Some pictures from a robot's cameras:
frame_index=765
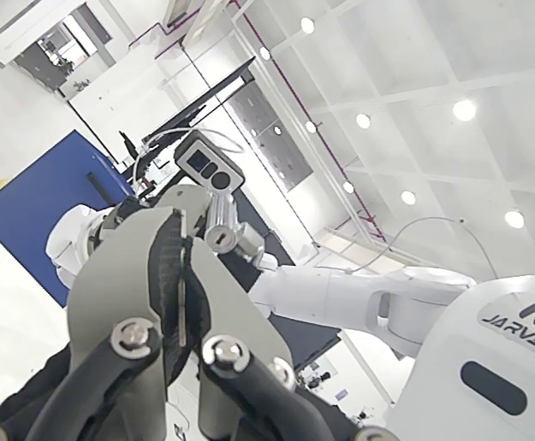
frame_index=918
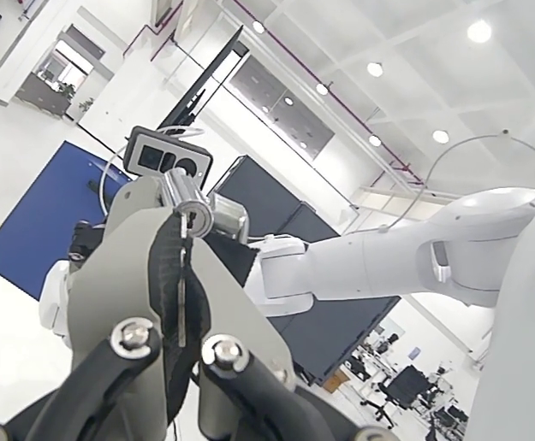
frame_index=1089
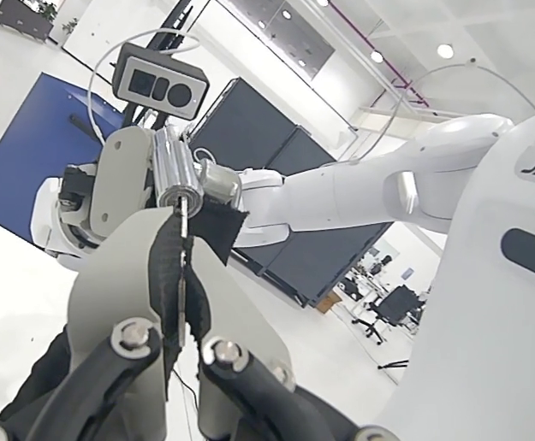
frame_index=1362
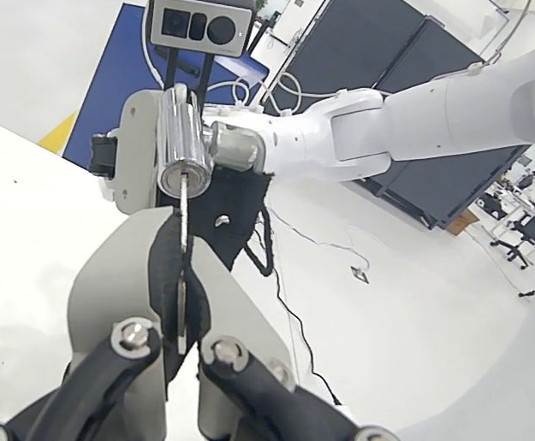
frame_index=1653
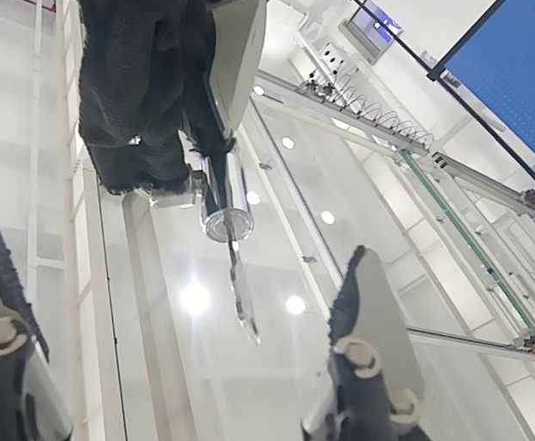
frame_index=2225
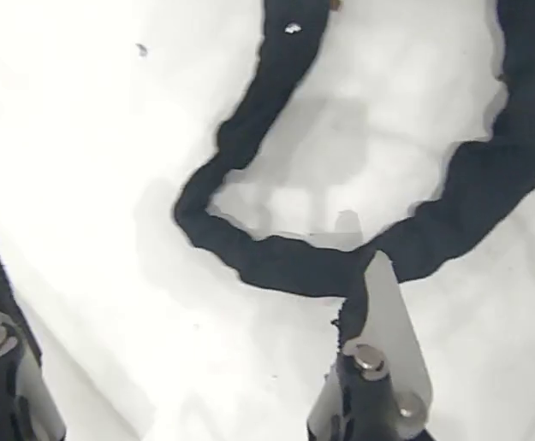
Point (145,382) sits 0.2 meters from the camera.
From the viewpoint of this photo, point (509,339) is 0.2 meters away.
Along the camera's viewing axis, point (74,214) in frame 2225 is 0.2 meters out.
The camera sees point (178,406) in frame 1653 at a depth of 4.1 meters.
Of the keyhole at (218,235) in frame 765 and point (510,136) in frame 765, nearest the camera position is the keyhole at (218,235) in frame 765.
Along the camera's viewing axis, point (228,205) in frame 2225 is 0.2 meters out.
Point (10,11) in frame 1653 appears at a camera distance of 5.9 meters.
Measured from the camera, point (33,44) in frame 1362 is 2.7 meters away.
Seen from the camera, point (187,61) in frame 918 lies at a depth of 6.9 meters.
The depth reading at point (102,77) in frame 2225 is 0.2 meters.
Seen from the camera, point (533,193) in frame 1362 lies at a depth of 5.6 meters.
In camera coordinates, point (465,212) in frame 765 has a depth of 5.7 meters.
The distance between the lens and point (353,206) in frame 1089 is 0.6 meters.
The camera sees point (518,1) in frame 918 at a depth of 3.9 meters.
